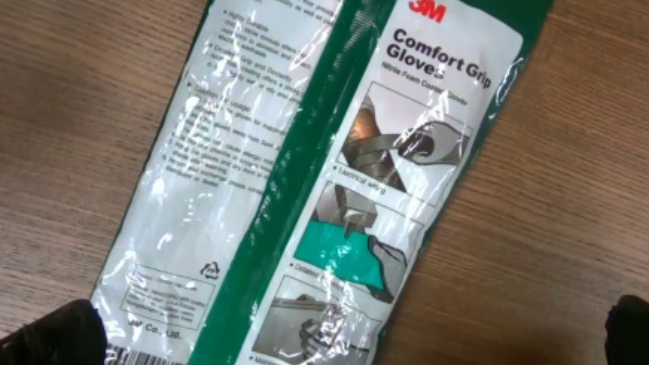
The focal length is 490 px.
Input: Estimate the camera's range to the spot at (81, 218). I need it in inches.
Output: 8.9in
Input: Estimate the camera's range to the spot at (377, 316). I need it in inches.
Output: 8.7in
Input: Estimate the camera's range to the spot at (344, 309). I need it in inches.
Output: 8.7in
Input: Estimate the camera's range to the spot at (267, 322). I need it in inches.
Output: 8.8in
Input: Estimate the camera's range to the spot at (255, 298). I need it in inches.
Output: 8.7in
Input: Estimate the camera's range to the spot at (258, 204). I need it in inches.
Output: 8.5in
